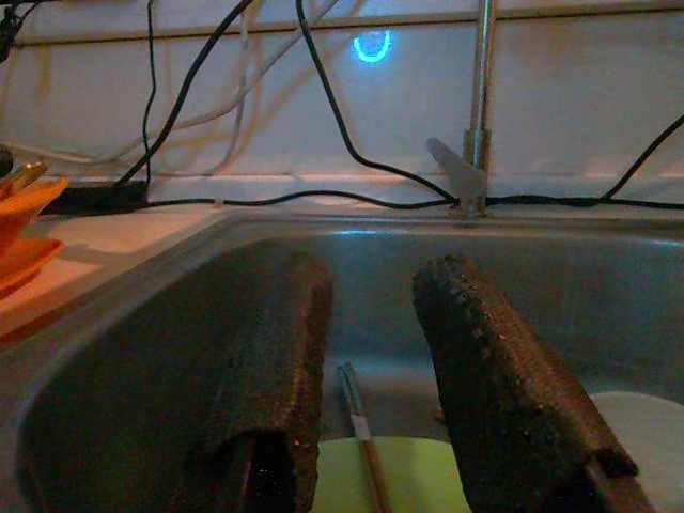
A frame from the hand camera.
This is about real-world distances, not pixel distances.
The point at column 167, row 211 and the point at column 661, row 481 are 52 centimetres apart.
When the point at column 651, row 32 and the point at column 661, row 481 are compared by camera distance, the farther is the point at column 651, row 32.
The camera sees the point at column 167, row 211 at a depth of 51 centimetres.
